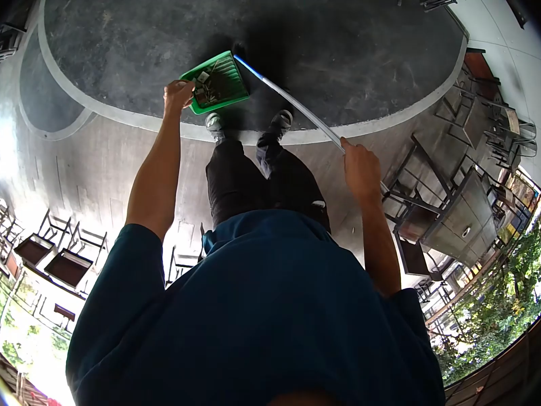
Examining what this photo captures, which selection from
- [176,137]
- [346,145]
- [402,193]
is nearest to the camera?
[176,137]

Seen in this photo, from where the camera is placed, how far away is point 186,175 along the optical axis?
64.25 inches

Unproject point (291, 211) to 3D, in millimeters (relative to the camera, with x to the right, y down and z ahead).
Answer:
(48, 18, 471)

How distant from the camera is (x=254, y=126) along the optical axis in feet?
3.814

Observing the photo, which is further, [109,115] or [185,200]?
[185,200]

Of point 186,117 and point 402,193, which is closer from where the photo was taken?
point 186,117

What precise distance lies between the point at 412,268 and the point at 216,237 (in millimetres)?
2227

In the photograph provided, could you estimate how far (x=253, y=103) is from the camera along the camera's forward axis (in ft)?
3.602

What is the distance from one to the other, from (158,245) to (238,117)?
3.493 ft

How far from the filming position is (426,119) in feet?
5.148

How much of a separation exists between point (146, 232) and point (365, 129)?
4.475 feet

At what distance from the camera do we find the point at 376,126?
1238mm

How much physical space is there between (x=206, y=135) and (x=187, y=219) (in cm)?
106.0

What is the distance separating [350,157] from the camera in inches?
15.32

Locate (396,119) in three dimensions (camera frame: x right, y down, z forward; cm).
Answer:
(91.6, -60.0, 122.1)

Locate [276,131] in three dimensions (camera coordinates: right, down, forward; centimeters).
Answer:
(3.8, -40.4, 113.4)

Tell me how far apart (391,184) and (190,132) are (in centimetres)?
185.5

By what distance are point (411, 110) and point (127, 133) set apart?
2.238m

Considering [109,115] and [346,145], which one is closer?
[346,145]

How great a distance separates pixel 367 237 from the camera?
1.185ft

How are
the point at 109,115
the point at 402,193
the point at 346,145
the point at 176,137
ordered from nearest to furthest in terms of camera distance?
1. the point at 176,137
2. the point at 346,145
3. the point at 109,115
4. the point at 402,193

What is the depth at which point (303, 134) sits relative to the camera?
3.951ft

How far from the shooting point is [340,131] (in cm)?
121.0
